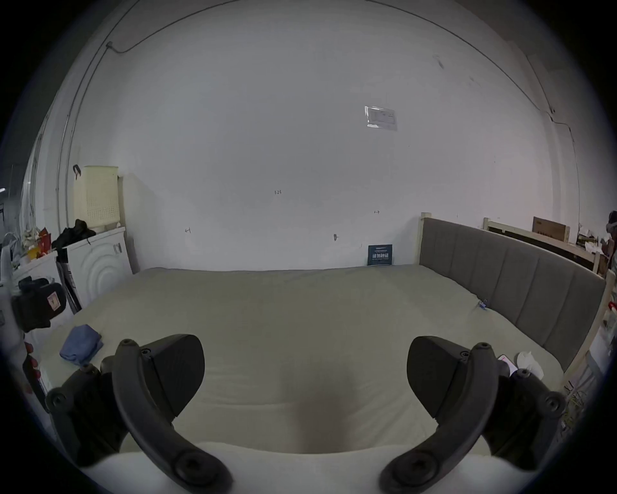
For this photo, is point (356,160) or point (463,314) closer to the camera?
Point (463,314)
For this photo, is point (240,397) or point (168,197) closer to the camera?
Point (240,397)
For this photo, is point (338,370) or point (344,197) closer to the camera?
Point (338,370)
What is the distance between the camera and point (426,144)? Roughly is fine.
Approx. 99 cm
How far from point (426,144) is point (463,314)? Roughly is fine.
Approx. 113 cm
